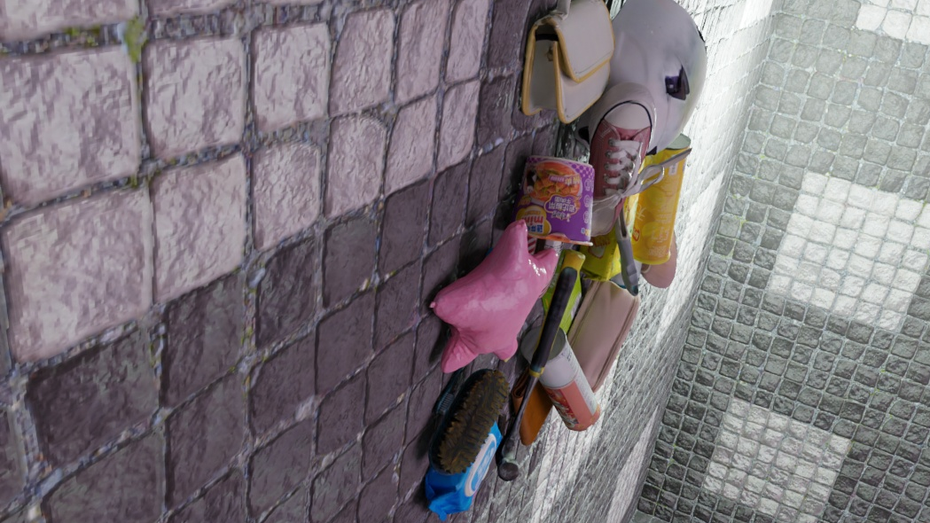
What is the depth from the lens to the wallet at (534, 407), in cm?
133.0
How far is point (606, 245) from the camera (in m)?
1.336
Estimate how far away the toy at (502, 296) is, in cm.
91.8
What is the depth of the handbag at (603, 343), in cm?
147.1
